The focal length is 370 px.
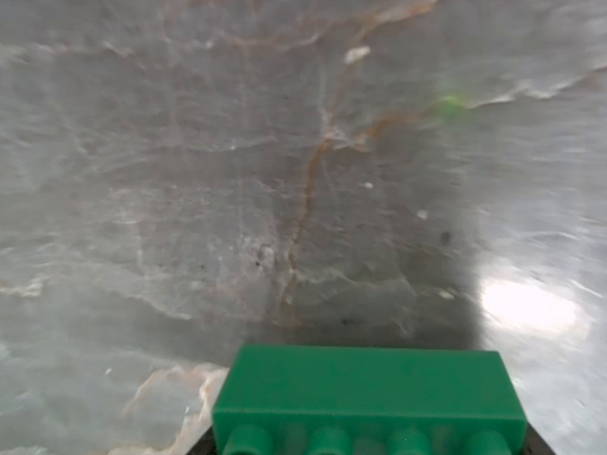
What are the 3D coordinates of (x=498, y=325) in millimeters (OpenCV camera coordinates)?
(54, 25, 95)

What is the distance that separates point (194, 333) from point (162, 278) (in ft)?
0.057

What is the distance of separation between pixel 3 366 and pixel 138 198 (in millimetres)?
71

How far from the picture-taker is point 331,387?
7.9 centimetres

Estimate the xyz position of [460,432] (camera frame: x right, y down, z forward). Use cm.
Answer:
(3.2, 3.9, 7.1)

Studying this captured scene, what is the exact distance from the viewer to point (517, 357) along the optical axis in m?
0.097

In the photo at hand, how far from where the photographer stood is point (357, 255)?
0.094 meters

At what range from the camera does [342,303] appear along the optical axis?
10.0cm

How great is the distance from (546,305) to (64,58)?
0.126 metres

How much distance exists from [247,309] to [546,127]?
0.281ft

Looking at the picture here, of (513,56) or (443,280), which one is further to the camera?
(443,280)

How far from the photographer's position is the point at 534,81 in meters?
0.073

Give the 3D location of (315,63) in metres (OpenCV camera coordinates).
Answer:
(0.003, -0.033, 0.081)

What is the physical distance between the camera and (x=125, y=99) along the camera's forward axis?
0.300ft

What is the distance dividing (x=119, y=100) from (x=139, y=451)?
104 mm

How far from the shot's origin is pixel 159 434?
0.129 m

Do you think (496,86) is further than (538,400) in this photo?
No

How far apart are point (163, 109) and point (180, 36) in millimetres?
15

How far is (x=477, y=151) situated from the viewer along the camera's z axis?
80 mm

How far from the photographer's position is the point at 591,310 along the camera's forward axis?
0.088m

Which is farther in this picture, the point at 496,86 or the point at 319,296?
the point at 319,296
